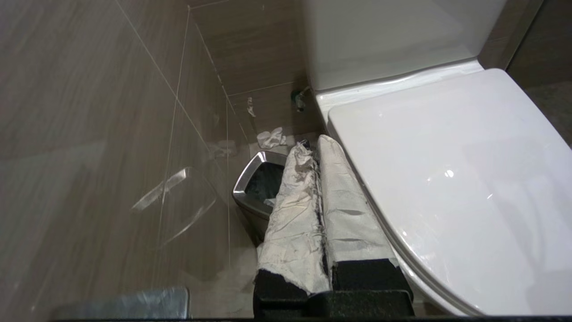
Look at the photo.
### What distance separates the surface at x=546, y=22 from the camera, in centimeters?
81.6 centimeters

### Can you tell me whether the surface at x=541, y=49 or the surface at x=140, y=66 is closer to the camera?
The surface at x=140, y=66

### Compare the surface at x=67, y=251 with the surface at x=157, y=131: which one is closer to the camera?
The surface at x=67, y=251

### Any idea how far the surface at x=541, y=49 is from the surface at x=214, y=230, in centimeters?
105.0 centimeters

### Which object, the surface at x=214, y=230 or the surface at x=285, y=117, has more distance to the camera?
The surface at x=285, y=117

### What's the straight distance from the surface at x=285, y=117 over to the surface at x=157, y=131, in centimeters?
70.9 centimeters

